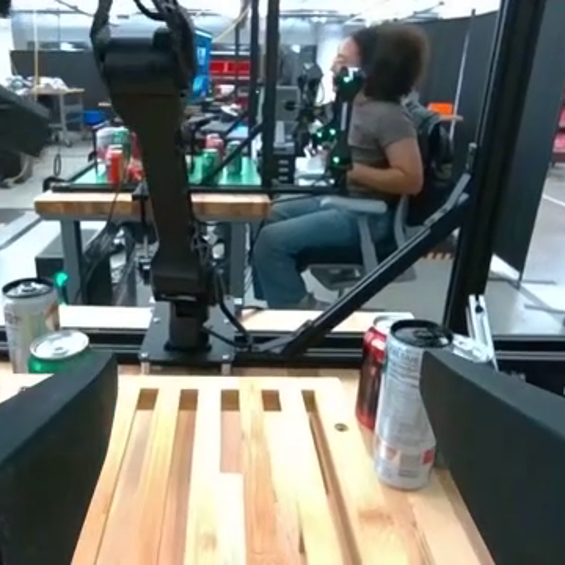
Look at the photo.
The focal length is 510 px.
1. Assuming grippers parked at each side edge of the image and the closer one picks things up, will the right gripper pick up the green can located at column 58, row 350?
no
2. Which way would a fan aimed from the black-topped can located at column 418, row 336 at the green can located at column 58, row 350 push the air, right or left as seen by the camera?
left
